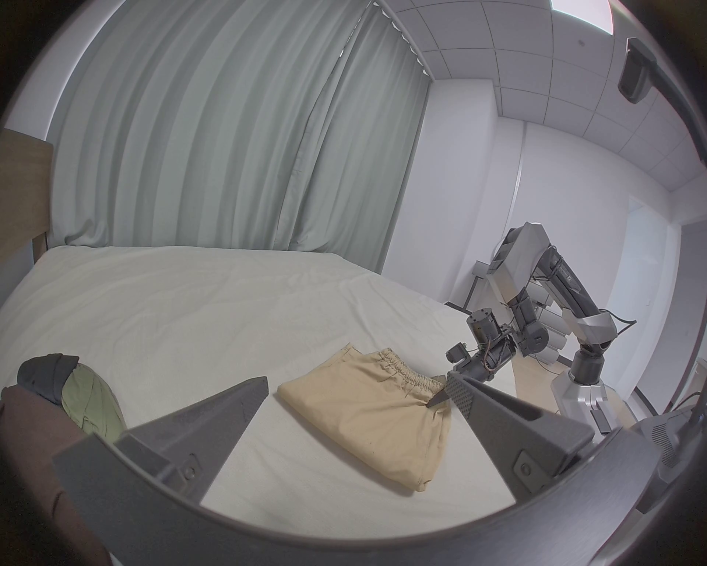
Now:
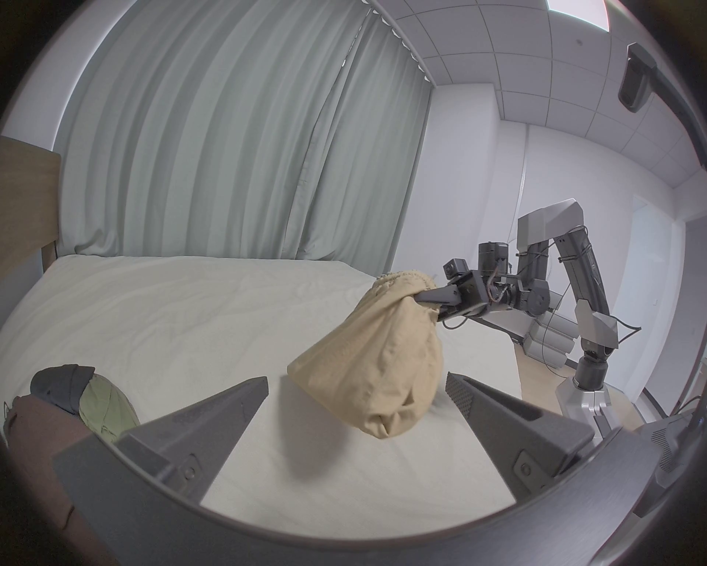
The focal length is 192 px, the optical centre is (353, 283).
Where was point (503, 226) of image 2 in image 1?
[497, 224]
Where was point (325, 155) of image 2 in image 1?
[320, 145]
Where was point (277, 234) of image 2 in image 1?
[269, 225]
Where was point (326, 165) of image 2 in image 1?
[321, 155]
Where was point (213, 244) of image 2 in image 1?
[204, 234]
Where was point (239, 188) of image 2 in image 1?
[231, 176]
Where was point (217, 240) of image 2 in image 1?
[208, 231]
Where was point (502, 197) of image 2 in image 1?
[497, 193]
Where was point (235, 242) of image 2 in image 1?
[227, 232]
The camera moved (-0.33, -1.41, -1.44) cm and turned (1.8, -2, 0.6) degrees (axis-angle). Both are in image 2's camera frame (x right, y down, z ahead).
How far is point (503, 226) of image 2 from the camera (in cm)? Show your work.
Match in image 1: (497, 224)
Lens distortion: too large to triangulate
Depth by eye ≈ 200.4 cm
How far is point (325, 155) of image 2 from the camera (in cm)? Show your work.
Match in image 1: (320, 145)
Lens distortion: too large to triangulate
Depth by eye ≈ 119.7 cm
